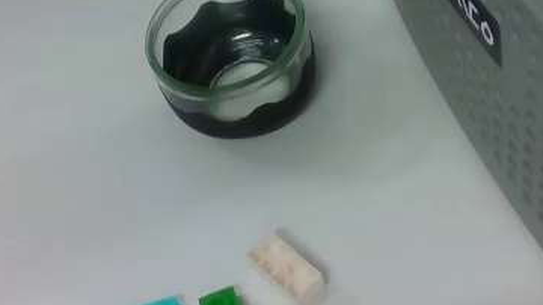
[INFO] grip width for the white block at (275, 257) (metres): 0.016
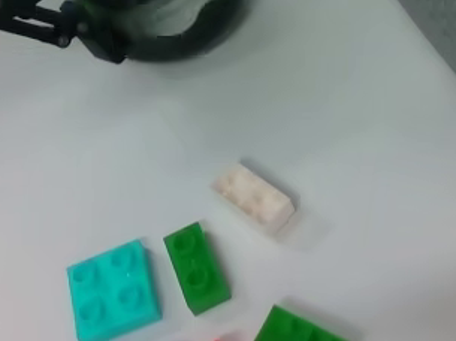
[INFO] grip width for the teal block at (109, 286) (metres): 0.032
